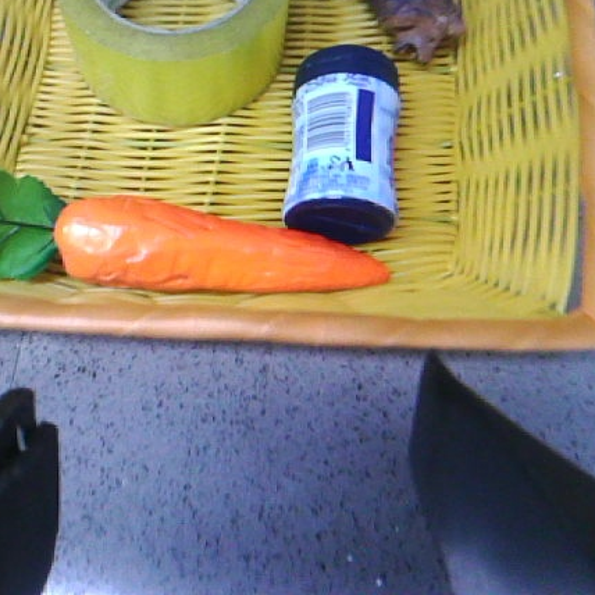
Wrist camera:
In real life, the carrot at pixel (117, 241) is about 5 in long.
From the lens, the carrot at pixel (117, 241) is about 11 in away.
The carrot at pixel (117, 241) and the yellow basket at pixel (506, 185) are 7 in apart.
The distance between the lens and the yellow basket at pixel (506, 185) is 12 in.
